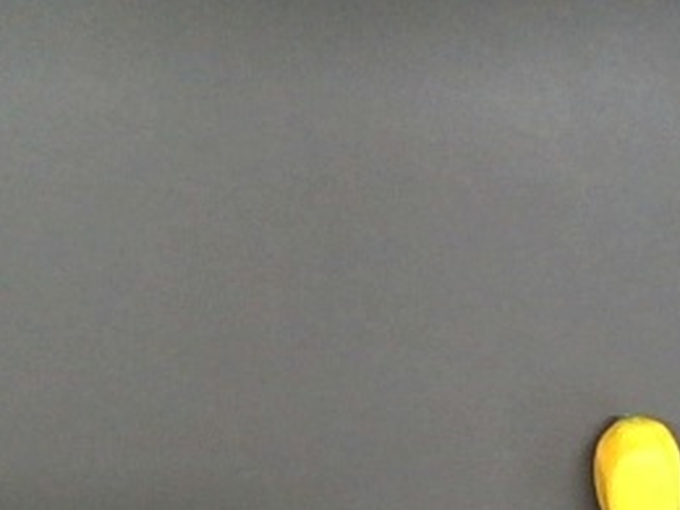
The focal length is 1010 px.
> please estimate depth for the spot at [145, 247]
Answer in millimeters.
It's 624 millimeters away.
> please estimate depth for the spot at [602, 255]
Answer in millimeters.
It's 606 millimeters away.
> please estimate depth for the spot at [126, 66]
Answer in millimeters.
It's 619 millimeters away.
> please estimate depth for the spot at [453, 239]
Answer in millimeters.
It's 612 millimeters away.
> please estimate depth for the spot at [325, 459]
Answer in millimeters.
It's 624 millimeters away.
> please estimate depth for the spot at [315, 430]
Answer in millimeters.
It's 623 millimeters away.
